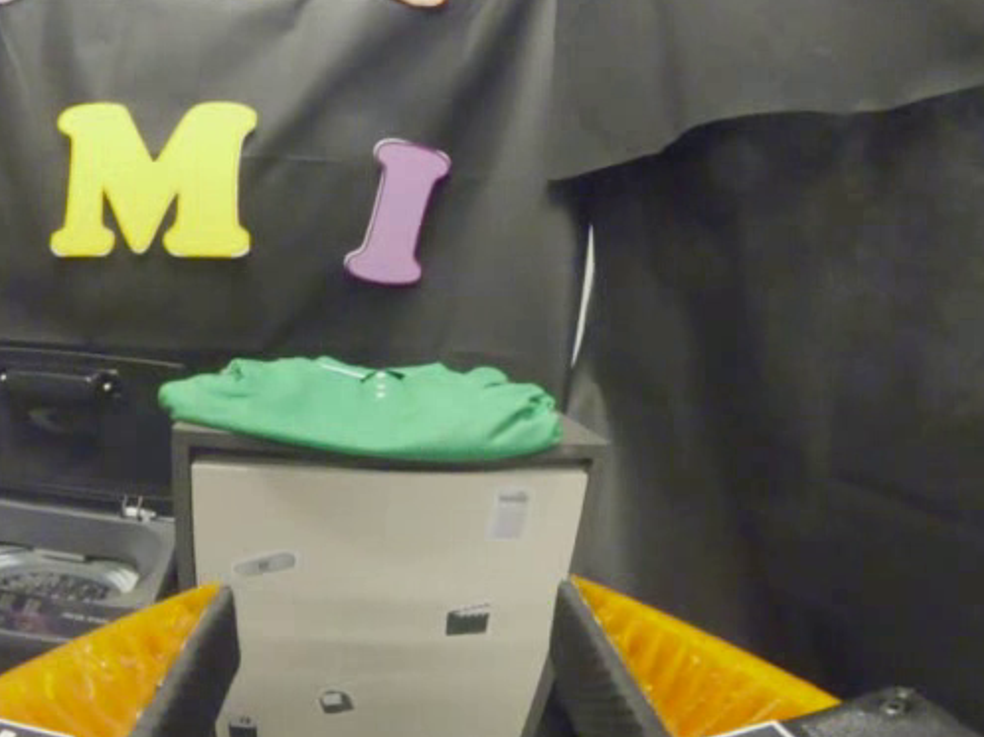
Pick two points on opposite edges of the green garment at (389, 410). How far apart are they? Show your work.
True span ≈ 35.0 cm
Endpoints: (160, 399), (561, 419)
Span in the image = √((561 - 160)² + (419 - 399)²) = 401 px
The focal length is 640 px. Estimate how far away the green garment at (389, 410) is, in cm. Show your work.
Distance from the camera = focal length · true span / span in the image = 640 · 35.0 / 401 = 55.9 cm
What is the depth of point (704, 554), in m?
0.795
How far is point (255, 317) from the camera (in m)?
1.124
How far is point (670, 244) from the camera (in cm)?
88.9
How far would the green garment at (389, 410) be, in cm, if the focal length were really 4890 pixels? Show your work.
Distance from the camera = focal length · true span / span in the image = 4890 · 35.0 / 401 = 426.8 cm
